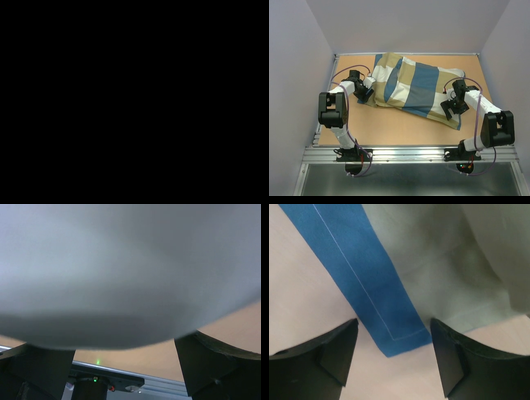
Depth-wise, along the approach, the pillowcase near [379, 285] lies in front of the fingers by 17 millimetres.
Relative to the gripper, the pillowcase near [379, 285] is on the left.
